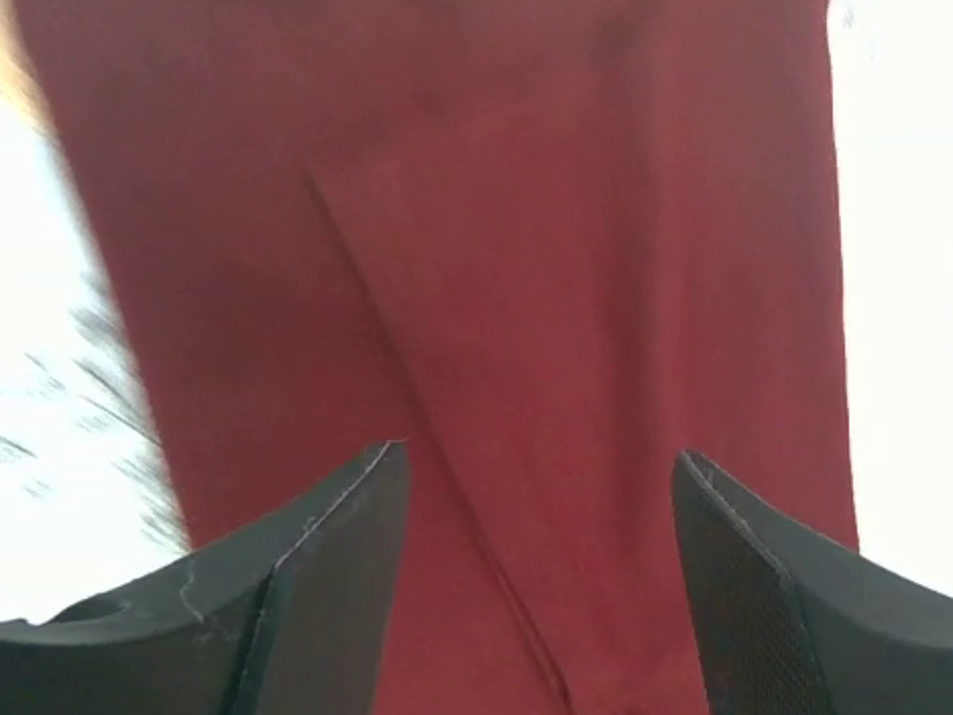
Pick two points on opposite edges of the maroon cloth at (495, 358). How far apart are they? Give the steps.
Actual span ≈ 21.9 cm
Endpoints: (141, 367), (841, 350)
Span in pixels = √((841 - 141)² + (367 - 350)²) = 700 px
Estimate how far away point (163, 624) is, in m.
0.068
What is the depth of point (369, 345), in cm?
22.7
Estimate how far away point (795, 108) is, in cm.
25.2
